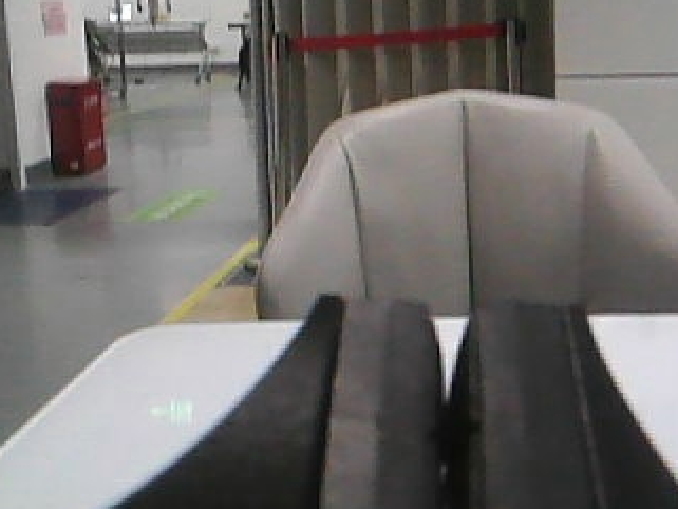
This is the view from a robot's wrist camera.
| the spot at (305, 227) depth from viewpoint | 112.2 cm |
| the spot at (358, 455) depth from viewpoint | 8.9 cm |
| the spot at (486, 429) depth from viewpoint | 9.1 cm |
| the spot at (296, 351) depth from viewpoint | 10.4 cm |
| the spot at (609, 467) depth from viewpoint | 8.6 cm |
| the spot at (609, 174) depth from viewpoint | 113.2 cm |
